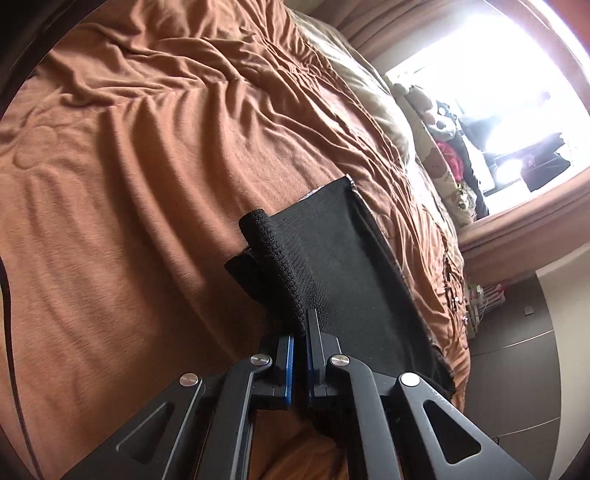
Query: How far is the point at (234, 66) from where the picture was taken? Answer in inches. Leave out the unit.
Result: 10.7
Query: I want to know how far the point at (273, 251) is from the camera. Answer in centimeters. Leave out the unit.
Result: 11.6
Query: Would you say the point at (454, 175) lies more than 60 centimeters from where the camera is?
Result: yep
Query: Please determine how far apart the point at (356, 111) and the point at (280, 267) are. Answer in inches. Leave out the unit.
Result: 26.0
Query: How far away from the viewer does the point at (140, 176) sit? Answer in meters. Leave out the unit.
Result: 0.141
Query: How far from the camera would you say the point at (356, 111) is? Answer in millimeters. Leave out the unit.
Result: 568
